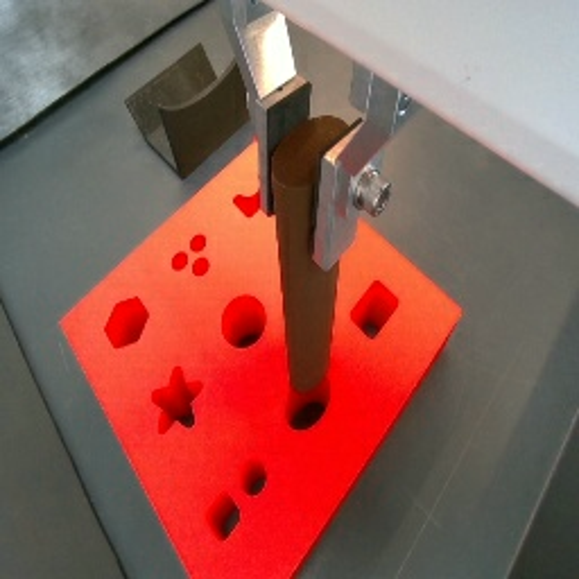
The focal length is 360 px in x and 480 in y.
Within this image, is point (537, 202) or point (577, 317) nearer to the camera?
point (577, 317)

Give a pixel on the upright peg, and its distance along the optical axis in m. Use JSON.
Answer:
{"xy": [301, 283], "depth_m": 0.158}

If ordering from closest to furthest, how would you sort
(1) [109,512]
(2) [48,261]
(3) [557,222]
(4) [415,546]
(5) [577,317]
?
(4) [415,546] → (1) [109,512] → (5) [577,317] → (3) [557,222] → (2) [48,261]

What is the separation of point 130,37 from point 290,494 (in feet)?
1.775

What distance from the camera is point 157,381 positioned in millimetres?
260

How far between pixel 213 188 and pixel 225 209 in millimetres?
24

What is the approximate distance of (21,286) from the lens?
0.370 metres

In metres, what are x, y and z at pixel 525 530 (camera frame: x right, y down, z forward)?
(0.171, 0.126, 0.247)

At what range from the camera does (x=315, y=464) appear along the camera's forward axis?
22.9 cm

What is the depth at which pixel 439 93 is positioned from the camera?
67 millimetres

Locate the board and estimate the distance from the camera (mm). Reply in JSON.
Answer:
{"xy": [136, 374], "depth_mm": 263}

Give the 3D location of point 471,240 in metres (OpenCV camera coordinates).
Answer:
(0.188, -0.038, 0.350)

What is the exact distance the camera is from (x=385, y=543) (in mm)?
249

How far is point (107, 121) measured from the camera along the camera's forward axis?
47.4cm

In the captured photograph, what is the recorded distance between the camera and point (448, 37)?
61 millimetres

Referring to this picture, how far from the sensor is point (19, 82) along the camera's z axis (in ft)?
1.534

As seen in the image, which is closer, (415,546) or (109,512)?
(415,546)

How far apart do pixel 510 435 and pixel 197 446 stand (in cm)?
23.7

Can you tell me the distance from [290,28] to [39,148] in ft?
1.229
